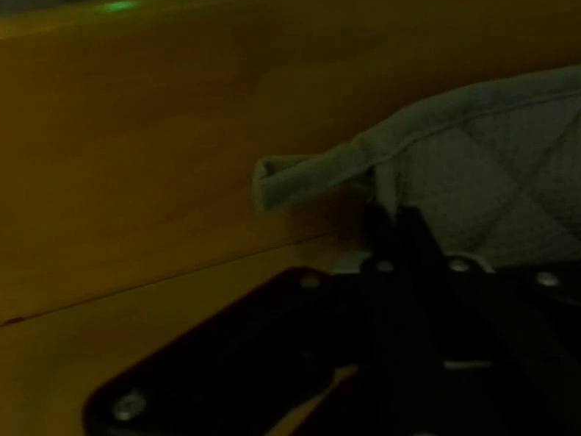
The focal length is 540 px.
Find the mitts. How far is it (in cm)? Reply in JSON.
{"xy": [558, 164], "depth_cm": 18.9}
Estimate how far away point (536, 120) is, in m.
0.184
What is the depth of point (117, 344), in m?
0.179
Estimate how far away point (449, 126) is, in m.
0.173
